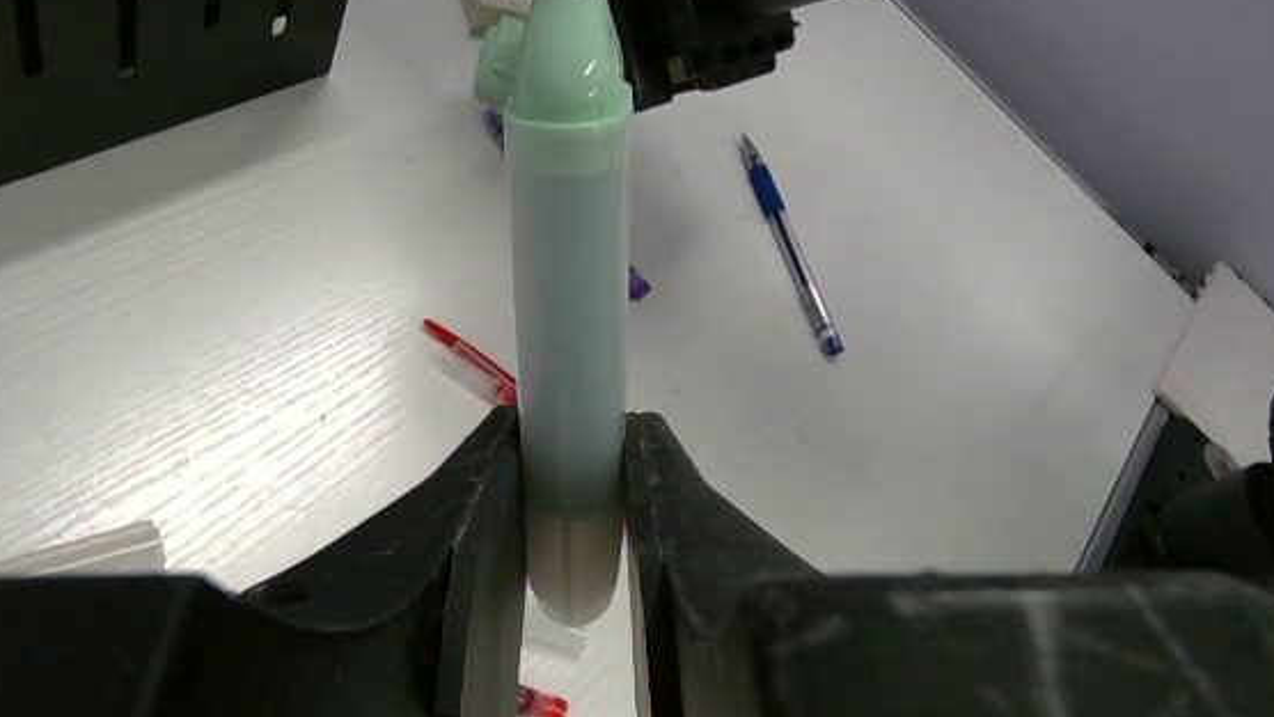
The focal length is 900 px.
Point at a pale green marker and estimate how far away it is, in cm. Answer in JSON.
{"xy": [569, 108], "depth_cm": 9.9}
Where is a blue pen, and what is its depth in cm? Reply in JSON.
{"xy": [757, 172], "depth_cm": 48.1}
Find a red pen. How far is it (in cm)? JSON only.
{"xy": [498, 385], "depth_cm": 35.4}
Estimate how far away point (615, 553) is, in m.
0.086
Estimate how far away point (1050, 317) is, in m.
0.541
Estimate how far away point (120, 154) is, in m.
0.335
